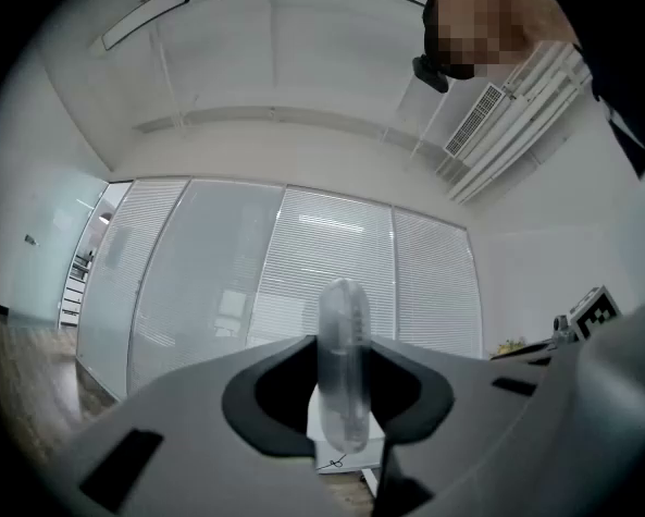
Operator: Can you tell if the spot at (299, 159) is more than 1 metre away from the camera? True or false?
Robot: true
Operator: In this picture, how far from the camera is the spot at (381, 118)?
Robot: 1.49 metres
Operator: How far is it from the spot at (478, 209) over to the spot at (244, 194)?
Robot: 2.91 metres
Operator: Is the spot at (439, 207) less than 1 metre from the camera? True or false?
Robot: false
